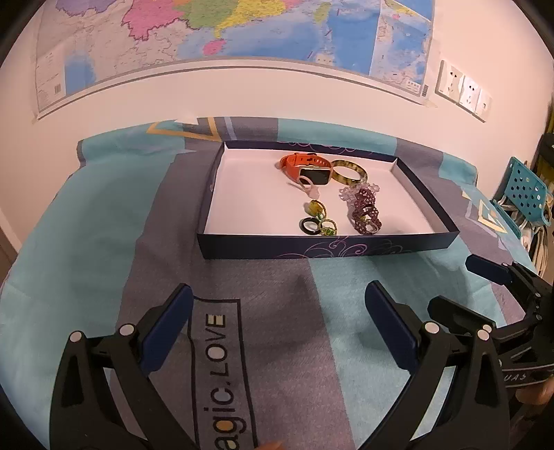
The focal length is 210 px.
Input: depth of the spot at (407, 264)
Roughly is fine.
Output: 0.20 meters
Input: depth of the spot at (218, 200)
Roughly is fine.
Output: 0.23 meters
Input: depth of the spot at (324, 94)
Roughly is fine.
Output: 0.33 meters
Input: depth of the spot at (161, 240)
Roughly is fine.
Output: 0.19 meters
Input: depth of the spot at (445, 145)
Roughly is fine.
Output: 0.40 meters
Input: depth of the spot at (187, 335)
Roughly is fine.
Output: 0.13 meters
